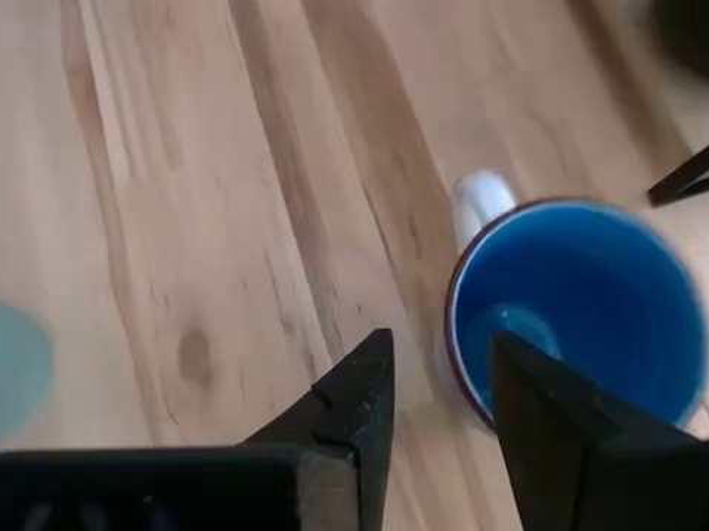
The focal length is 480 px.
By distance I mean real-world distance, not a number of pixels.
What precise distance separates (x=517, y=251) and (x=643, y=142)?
15.9 centimetres

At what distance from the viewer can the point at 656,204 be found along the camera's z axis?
262 millimetres

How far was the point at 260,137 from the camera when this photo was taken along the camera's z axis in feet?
0.939

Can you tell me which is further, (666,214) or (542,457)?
(666,214)

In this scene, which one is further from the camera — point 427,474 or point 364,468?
point 427,474

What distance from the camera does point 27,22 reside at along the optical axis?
31.6 cm

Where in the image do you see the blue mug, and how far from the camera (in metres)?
(576, 316), 0.214 metres

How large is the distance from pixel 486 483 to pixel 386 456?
172 millimetres

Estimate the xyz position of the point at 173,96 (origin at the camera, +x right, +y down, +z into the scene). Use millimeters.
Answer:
(-106, -100, 297)

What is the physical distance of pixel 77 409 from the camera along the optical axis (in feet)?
0.819

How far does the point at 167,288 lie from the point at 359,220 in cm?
10.8

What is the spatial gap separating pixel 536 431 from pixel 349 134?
23.5 centimetres

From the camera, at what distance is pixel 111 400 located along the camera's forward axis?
25.0 cm

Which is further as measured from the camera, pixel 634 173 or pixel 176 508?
pixel 634 173

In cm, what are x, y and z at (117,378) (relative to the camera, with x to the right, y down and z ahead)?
(-11.8, 5.7, 25.3)

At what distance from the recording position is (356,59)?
0.298 meters

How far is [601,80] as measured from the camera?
0.286 meters

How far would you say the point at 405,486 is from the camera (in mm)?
231
